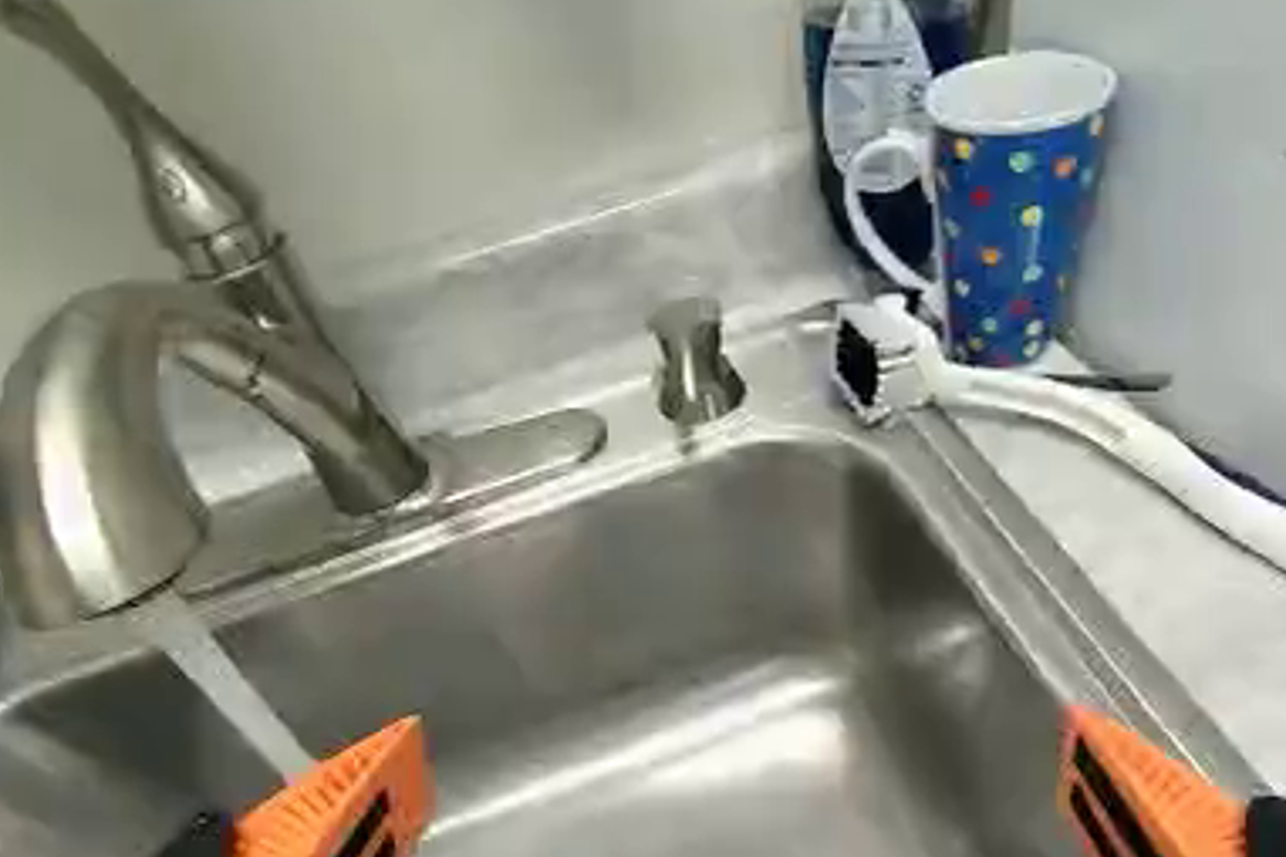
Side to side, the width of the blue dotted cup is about 12.3 centimetres.
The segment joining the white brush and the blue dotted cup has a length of 12.2 centimetres.
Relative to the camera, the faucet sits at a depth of 20.4 centimetres.
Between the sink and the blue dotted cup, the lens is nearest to the blue dotted cup.
